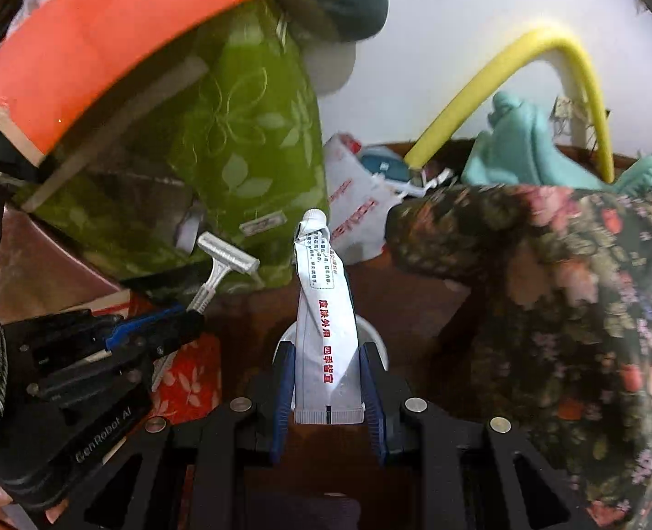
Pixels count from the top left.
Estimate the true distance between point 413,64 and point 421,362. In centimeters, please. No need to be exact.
72
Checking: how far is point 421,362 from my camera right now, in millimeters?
575
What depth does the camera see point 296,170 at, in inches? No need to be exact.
12
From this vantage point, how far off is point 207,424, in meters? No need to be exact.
0.06
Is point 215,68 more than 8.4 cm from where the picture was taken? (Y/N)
Y
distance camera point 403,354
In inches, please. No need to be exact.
23
